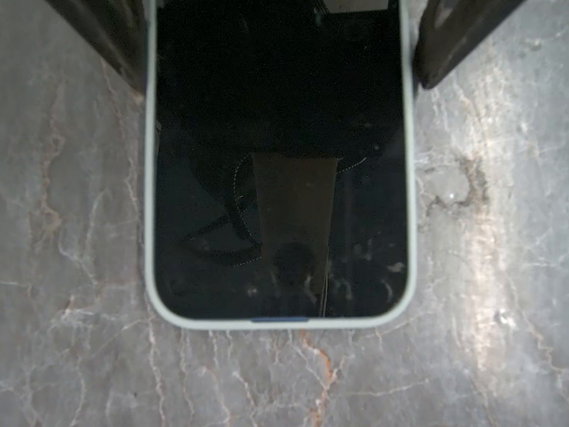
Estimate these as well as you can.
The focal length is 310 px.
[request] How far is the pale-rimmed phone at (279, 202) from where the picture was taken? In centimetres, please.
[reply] 8.8 centimetres
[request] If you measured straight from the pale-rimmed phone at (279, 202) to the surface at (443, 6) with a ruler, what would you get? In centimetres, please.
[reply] 5.4 centimetres
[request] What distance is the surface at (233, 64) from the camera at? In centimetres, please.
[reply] 9.4 centimetres
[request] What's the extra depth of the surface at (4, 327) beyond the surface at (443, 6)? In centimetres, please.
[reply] 2.7 centimetres
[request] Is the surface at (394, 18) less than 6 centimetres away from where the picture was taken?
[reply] nope
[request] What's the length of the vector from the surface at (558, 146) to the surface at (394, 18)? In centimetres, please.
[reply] 6.2 centimetres
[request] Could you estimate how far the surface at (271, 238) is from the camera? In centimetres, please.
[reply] 8.6 centimetres
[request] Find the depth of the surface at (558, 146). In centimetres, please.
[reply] 9.8 centimetres
